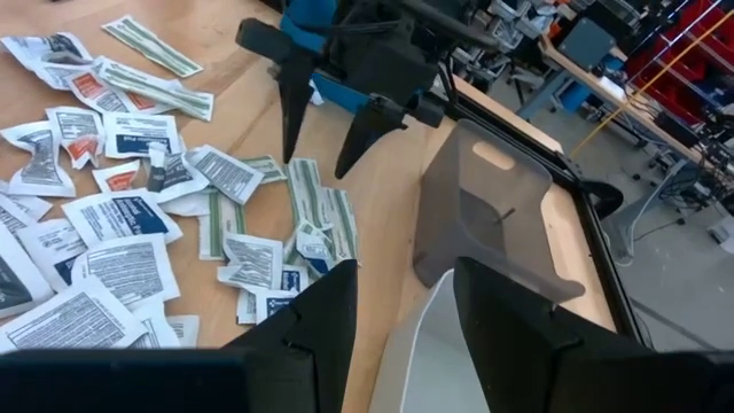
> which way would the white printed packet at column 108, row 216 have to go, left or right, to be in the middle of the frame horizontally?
right
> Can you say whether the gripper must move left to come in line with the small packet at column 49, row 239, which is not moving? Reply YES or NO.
YES
